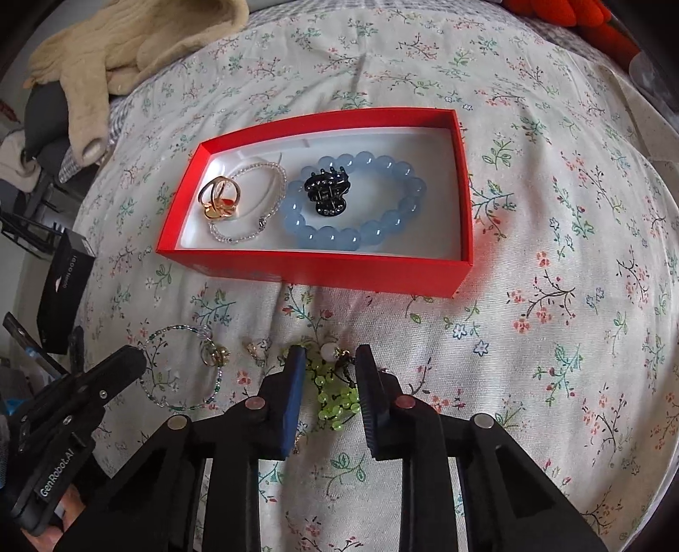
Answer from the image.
Which object, the surface at (491,357) or the surface at (173,143), has more distance to the camera?
Answer: the surface at (173,143)
Which object, the surface at (548,249) or the surface at (518,439), has more distance to the camera?
Answer: the surface at (548,249)
Say the depth of the surface at (318,367). (Unit: metres)
Answer: 0.152m
Say the depth of the surface at (520,223). (Unit: metres)
Answer: 0.138m
So is the surface at (425,315) further from the camera than 0.09m, would you say? Write 1 for yes and 0 for no.
Answer: 1
